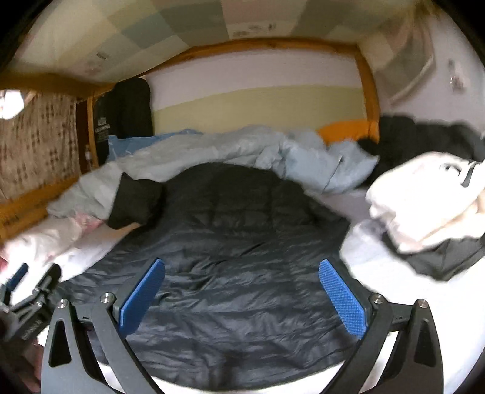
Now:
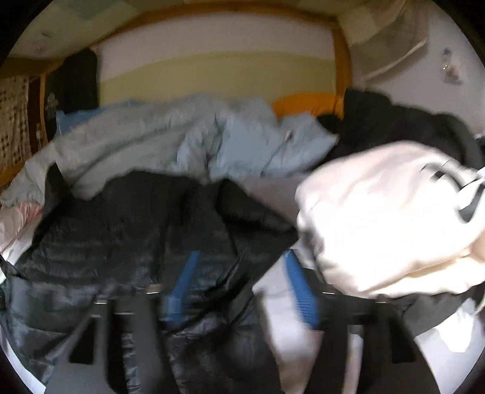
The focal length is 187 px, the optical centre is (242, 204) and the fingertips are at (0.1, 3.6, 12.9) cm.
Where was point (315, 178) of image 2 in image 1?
[377, 183]
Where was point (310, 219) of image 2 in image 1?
[384, 206]
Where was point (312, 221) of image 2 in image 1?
[385, 207]
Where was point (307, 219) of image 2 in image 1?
[381, 207]
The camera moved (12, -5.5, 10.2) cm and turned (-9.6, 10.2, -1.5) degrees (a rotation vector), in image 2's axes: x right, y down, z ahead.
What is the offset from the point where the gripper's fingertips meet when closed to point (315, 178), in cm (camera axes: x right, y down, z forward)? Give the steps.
Same point in image 1: (377, 183)
Lens distortion: too large to triangulate
Estimated depth ≈ 21.9 cm
Right of the camera ≈ 9.0 cm
Down from the camera ≈ -3.3 cm
From the fingertips = (right, down, depth) − fingertips = (9.0, -3.3, 21.9) − (0.1, 3.6, 12.9) = (8.9, -6.9, 9.0) cm
Is that point where the fingertips would close? no
